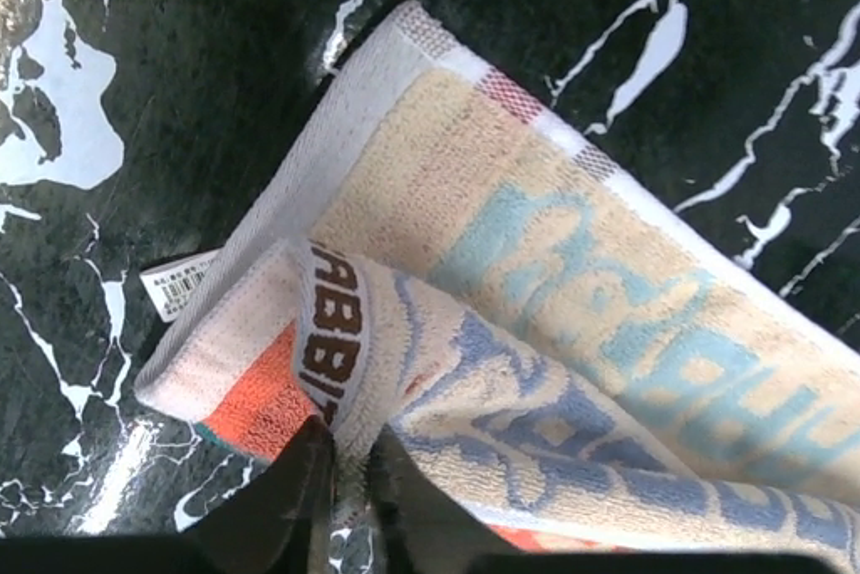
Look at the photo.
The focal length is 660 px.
The remaining forward travel before the fingers are even with the cloth at [433, 172] is 48 millimeters.
The lateral move that lines the hand up with the cloth at [433, 172] is 19 millimeters right.
